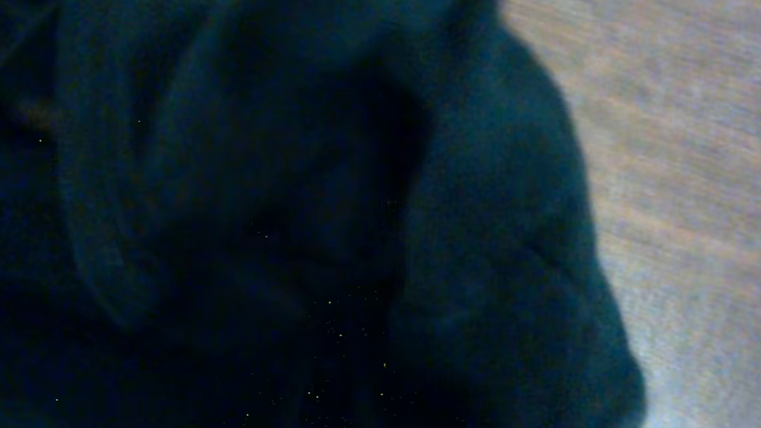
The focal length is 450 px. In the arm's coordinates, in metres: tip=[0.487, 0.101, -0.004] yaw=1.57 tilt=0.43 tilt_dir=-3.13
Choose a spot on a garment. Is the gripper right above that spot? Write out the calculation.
Garment: pixel (317, 151)
Going straight down, the gripper lands at: (329, 343)
Error right in the picture ≈ -0.003 m
Error up in the picture ≈ 0.040 m
Picture right, in the arm's axes = (cos(yaw), sin(yaw)) = (cos(1.57), sin(1.57)) = (0.001, 1.000)
Picture up, in the arm's axes = (-sin(yaw), cos(yaw)) = (-1.000, 0.001)
Move = error right · picture right + error up · picture up = -0.003 · (0.001, 1.000) + 0.040 · (-1.000, 0.001) = (-0.040, -0.003) m
Target = tip + move = (0.487, 0.101) + (-0.040, -0.003) = (0.447, 0.098) m
Distance to move = √((-0.040)² + (-0.003)²) = 0.040 m
Lined up (within 0.02 m)? 0.040 ≥ 0.02, so no
